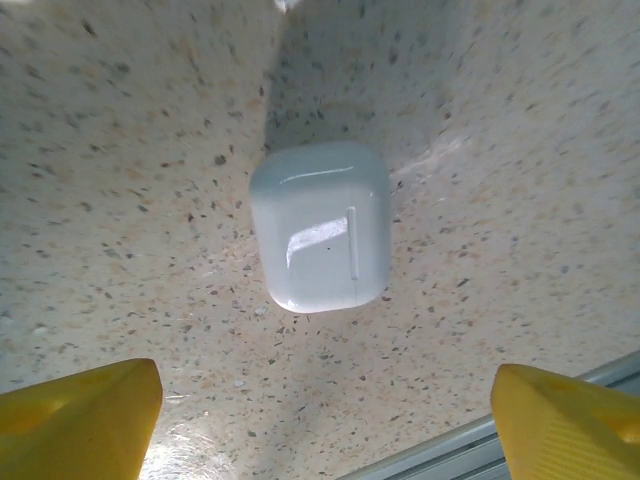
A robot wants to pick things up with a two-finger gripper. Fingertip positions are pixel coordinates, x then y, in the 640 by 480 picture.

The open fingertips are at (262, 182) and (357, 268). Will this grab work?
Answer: No

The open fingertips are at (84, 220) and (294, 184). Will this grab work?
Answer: No

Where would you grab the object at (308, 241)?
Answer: [[220, 231], [412, 212]]

